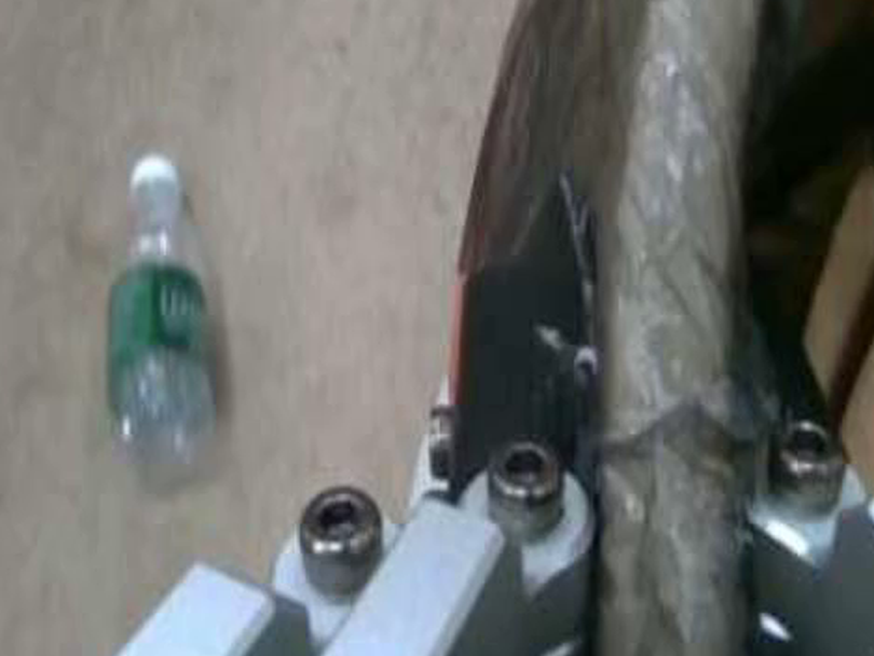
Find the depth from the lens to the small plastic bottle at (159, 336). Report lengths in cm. About 50.9 centimetres from the camera.
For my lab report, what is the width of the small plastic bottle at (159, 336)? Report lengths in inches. Somewhere near 2.1 inches.
